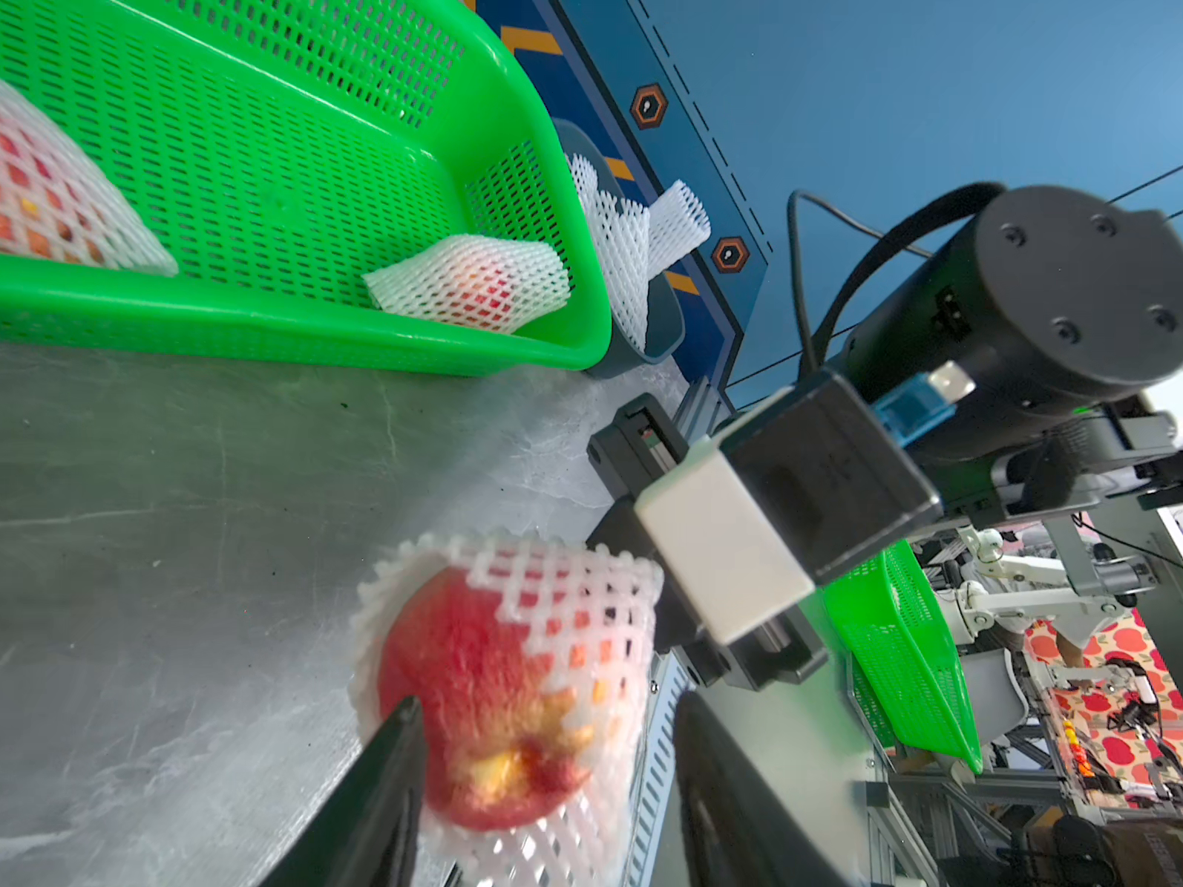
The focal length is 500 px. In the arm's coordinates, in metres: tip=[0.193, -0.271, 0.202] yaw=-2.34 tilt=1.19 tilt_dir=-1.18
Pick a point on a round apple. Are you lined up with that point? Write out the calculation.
Round apple: pixel (473, 678)
Where the gripper would land, going straight down: (514, 722)
Error right in the image ≈ -0.010 m
Error up in the image ≈ 0.007 m
Image right, in the arm's axes = (cos(yaw), sin(yaw)) = (cos(-2.34), sin(-2.34)) = (-0.696, -0.718)
Image up, in the arm's axes = (-sin(yaw), cos(yaw)) = (0.718, -0.696)
Move = error right × image right + error up × image up = -0.010 × (-0.696, -0.718) + 0.007 × (0.718, -0.696) = (0.012, 0.002) m
New position = tip + move = (0.193, -0.271) + (0.012, 0.002) = (0.205, -0.269) m
Distance to move = √(0.012² + 0.002²) = 0.012 m
Lined up (within 0.02 m)? 0.012 < 0.02, so yes
